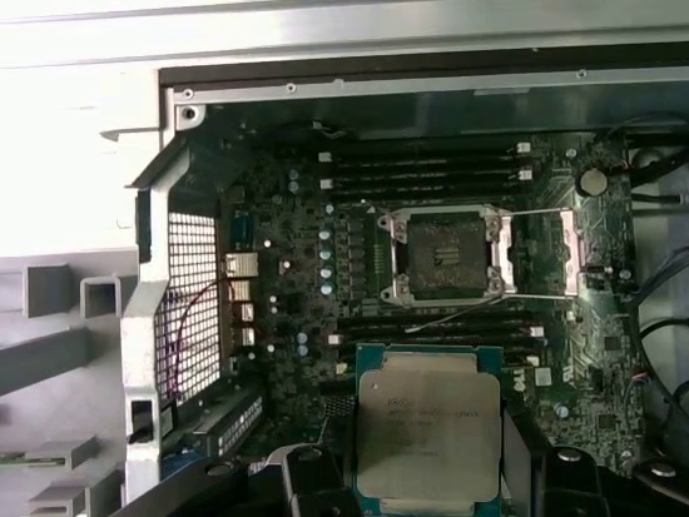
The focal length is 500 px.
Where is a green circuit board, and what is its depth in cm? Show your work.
Position in the image: (368, 235)
Edge pixels: (254, 314), (623, 300)
Size in the image = √((623 − 254)² + (314 − 300)²) = 369 px
Physical size ≈ 27.9 cm
Distance = focal length × physical size ÷ size in the image = 500 × 27.9 ÷ 369 = 37.8 cm
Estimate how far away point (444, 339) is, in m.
0.372
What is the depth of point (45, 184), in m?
0.411
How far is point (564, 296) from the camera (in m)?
0.369
